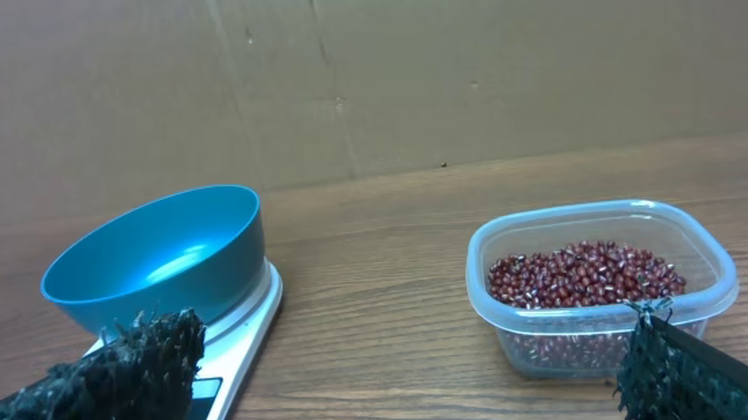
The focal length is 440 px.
axial distance tip to the white scale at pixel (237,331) = 0.199 m
gripper lateral delta to the white scale = left: 0.149 m
the blue bowl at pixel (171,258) distance from fingertips = 0.420 m
